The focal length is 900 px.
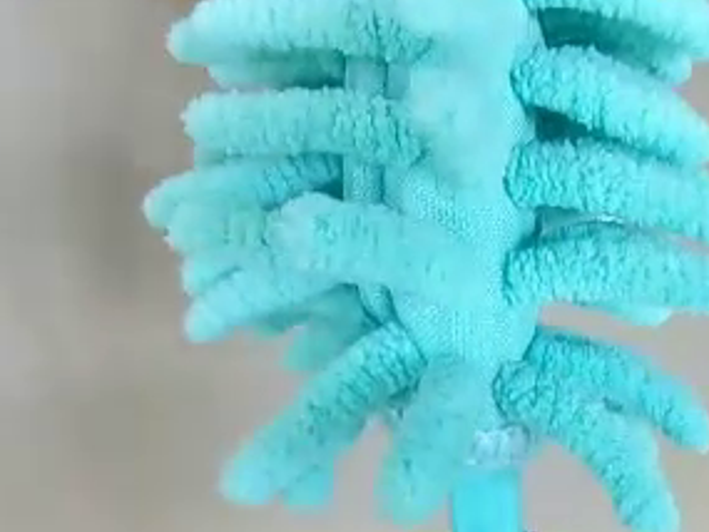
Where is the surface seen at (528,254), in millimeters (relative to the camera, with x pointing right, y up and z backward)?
(20, 1, -104)

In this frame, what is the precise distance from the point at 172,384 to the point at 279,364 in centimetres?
3.8

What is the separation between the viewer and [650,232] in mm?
108

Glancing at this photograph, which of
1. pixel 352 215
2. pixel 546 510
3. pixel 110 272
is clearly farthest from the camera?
pixel 546 510

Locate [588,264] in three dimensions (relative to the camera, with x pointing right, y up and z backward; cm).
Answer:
(2.7, 0.0, -10.4)

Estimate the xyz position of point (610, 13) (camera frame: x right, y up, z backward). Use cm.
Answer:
(3.0, 3.1, -10.3)

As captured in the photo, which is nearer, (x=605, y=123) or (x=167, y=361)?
(x=605, y=123)

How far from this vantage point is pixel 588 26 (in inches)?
4.19

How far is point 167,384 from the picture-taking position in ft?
1.006

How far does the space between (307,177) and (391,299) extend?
0.057 ft

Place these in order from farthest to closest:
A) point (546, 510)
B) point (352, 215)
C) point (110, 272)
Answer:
point (546, 510) → point (110, 272) → point (352, 215)

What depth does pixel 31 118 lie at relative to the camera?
29.0 centimetres

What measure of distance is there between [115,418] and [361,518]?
98 millimetres

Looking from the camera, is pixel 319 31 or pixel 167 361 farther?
pixel 167 361

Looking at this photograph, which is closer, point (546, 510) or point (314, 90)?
point (314, 90)

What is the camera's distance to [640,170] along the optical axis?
0.341ft

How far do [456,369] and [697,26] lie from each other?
52 millimetres

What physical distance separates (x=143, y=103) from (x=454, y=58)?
0.220 metres

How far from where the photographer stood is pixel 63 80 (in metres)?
0.292

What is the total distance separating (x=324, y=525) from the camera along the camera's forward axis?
0.323 meters

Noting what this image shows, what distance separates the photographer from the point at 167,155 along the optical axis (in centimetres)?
30.2

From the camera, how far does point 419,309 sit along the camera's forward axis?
0.331 feet

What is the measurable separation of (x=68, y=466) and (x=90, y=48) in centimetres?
14.2
